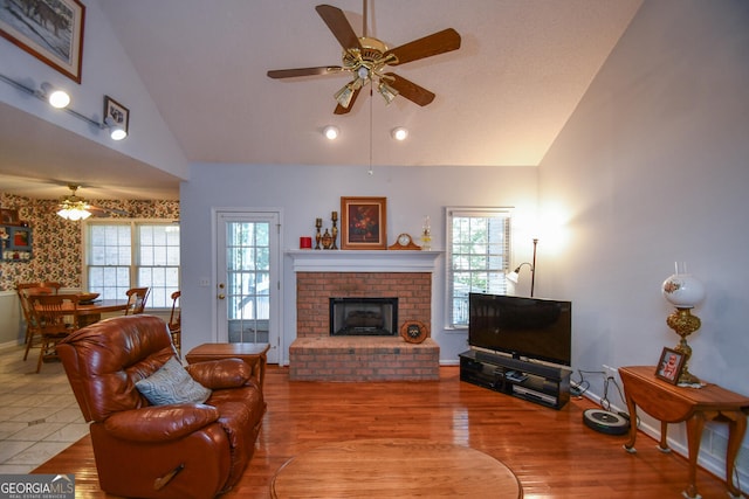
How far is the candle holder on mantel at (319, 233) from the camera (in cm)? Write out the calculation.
Edge pixels: (319, 217), (318, 249)
Real size ~ 41.4 cm
Apparent size = sqrt((319 - 318)**2 + (249 - 217)**2) = 32 px
Focal length ~ 330 px
Distance = focal length * real size / apparent size = 330 * 41.4 / 32 = 426.9 cm
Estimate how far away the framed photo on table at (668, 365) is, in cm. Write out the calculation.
Edge pixels: (676, 349), (664, 381)
Real size ~ 22.2 cm
Apparent size = sqrt((676 - 664)**2 + (381 - 349)**2) = 34 px
Distance = focal length * real size / apparent size = 330 * 22.2 / 34 = 215.5 cm
